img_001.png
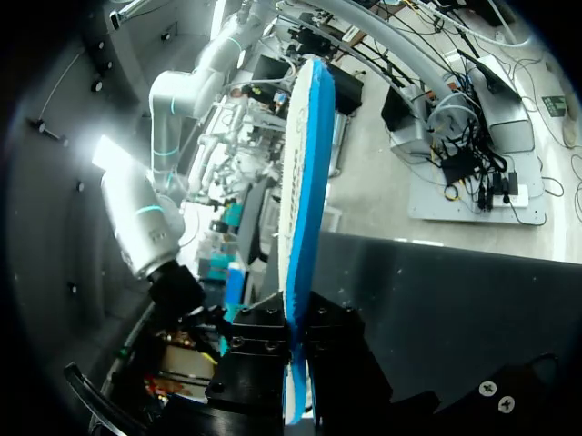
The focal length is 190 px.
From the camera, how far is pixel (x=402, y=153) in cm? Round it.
~86 cm.
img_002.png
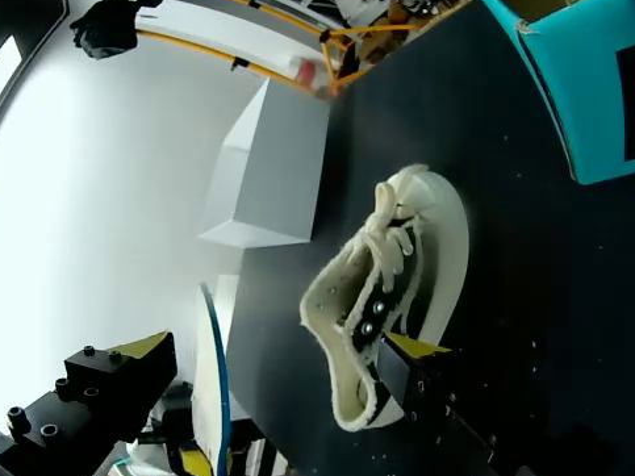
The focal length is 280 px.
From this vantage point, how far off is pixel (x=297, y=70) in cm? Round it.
~200 cm.
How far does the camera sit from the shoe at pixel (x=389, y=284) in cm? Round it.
~21 cm.
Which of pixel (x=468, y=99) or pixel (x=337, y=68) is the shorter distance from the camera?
Pixel (x=468, y=99).
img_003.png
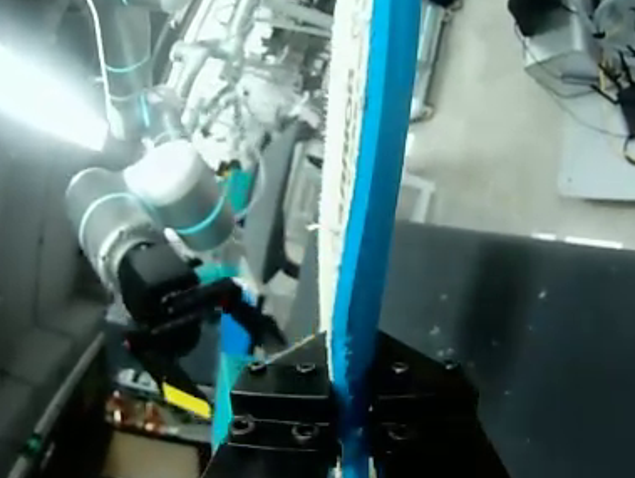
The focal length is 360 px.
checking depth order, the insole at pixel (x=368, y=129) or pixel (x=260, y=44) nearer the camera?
The insole at pixel (x=368, y=129).
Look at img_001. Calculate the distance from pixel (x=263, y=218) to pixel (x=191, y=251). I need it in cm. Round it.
~460 cm.
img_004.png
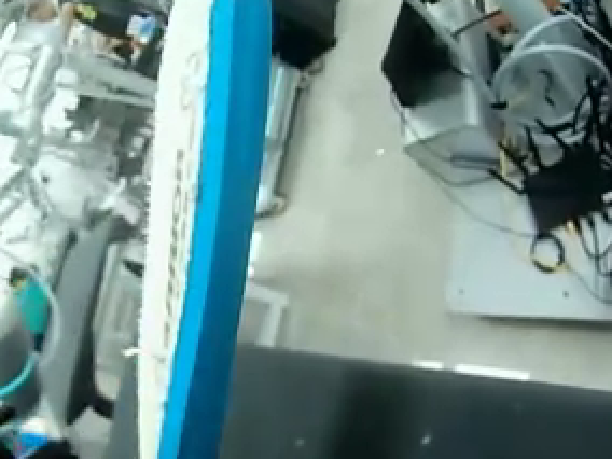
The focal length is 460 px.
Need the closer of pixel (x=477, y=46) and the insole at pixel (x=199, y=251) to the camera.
The insole at pixel (x=199, y=251).
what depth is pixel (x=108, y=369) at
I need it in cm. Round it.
~130 cm.
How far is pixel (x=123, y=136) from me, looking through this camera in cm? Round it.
~372 cm.
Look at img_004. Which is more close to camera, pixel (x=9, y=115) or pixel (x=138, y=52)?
Pixel (x=9, y=115).
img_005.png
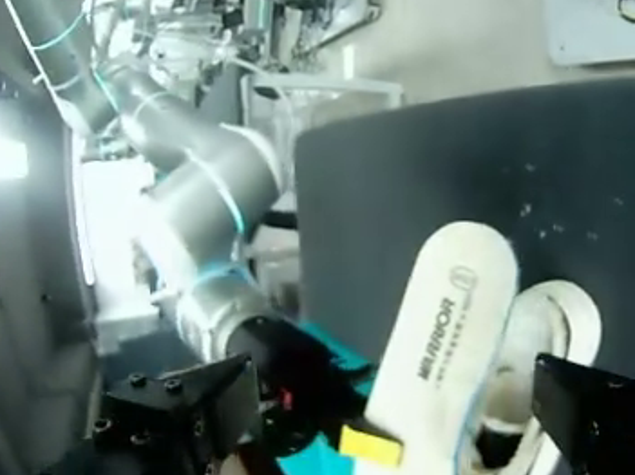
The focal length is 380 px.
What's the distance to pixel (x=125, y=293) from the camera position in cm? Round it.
~507 cm.
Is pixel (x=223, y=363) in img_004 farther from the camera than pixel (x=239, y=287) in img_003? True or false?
False.
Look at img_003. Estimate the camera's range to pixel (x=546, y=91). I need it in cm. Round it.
~100 cm.
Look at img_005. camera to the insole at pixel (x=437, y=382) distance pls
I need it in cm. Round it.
~20 cm.
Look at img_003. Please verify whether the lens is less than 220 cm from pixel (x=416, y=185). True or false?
True.
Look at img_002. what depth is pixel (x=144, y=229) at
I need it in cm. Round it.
~135 cm.
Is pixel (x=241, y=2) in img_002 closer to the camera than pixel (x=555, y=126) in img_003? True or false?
False.
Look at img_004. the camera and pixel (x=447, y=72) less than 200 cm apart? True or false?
True.
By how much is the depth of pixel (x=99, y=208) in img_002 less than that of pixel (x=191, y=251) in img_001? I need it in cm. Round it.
376 cm.
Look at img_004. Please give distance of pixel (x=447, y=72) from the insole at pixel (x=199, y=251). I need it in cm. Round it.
~103 cm.
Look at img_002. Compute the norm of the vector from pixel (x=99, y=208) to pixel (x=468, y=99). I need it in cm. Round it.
~169 cm.
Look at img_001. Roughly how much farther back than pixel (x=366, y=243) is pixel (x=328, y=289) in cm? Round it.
~7 cm.
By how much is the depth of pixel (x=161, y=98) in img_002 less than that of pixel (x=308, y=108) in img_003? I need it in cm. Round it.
223 cm.
